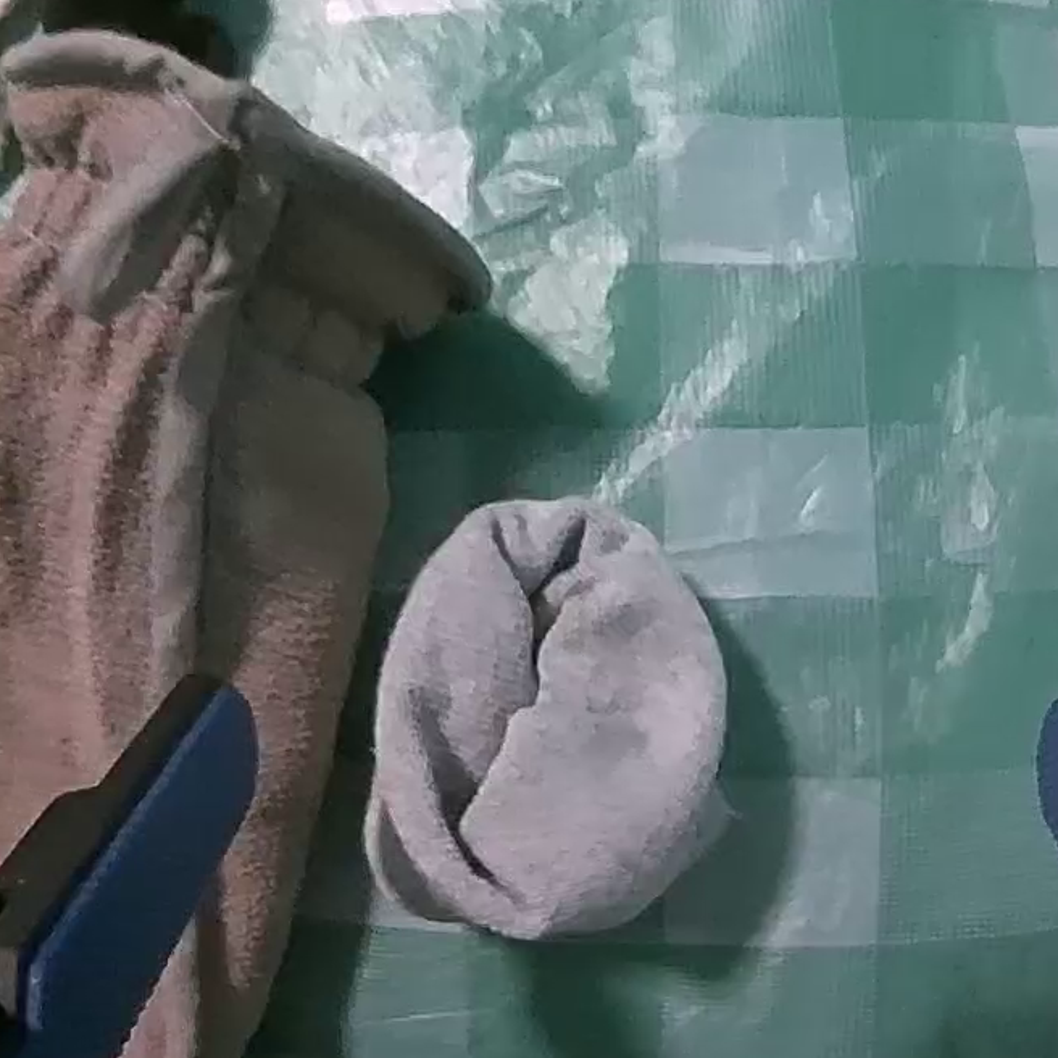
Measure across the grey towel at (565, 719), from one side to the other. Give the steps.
Physical size ~ 4.7 cm
Edges: (376, 719), (723, 719)
Size in the image = 723 - 376 = 347 px
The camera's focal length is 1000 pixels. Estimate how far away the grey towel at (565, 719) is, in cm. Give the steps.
Distance = focal length * physical size / size in the image = 1000 * 4.7 / 347 = 13.5 cm
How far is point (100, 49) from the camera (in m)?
0.120
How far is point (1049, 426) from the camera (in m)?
0.166
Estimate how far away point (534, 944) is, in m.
0.152
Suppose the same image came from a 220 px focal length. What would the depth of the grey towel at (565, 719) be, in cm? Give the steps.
Distance = focal length * physical size / size in the image = 220 * 4.7 / 347 = 3.0 cm
